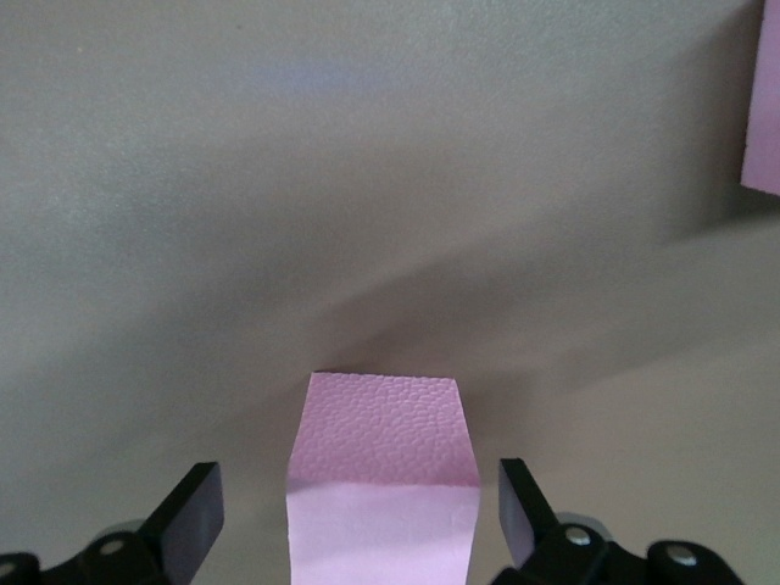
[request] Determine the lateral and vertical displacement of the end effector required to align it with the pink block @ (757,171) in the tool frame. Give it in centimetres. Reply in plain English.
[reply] The alignment correction needed for the pink block @ (757,171) in the gripper's own frame is 13 cm right and 10 cm up.
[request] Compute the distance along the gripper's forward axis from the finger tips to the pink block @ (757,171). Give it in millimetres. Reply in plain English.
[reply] Counting only the direction the gripper points, the pink block @ (757,171) is ahead of the jaw tips by 5 mm.
